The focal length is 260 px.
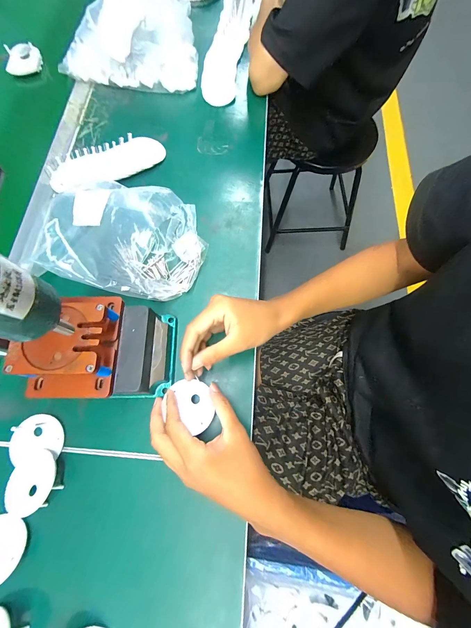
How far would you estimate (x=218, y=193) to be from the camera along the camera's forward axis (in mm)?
438

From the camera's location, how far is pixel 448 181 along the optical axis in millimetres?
297

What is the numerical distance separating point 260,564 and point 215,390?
324 mm

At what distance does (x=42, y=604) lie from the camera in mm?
273

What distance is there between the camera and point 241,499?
0.25 m

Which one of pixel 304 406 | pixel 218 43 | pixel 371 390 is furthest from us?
pixel 218 43

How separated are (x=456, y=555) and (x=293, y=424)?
0.24m

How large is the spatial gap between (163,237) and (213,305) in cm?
18.3

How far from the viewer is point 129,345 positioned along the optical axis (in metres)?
0.30

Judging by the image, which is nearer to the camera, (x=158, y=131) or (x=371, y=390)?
(x=371, y=390)

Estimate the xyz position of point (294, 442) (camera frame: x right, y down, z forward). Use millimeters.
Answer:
(95, 206, 424)

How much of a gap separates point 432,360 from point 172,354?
29.8 centimetres

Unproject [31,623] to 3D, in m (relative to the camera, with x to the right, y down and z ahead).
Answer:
(-0.205, 0.312, 0.266)

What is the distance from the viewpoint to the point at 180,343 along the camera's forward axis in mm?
356

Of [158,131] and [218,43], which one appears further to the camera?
[218,43]

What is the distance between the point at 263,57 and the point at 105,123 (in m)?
0.30

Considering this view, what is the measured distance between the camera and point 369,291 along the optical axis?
0.37 m

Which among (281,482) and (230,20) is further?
(230,20)

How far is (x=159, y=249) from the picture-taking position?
40.4 centimetres

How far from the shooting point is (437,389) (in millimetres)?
265

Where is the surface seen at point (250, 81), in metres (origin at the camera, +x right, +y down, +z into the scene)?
(0.029, -0.431, 0.489)

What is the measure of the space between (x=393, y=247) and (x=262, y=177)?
0.24 meters

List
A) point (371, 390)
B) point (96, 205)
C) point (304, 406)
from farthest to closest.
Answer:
1. point (304, 406)
2. point (371, 390)
3. point (96, 205)
